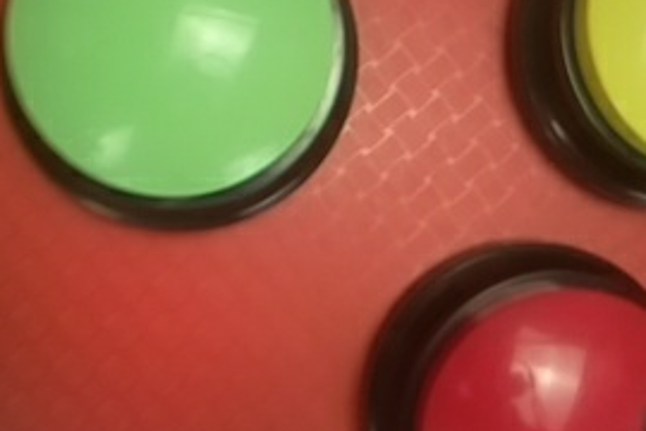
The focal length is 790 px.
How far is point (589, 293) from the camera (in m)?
0.18
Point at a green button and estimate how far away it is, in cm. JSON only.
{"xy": [175, 34], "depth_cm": 16.7}
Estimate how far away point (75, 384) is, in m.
0.20
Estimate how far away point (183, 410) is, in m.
0.20
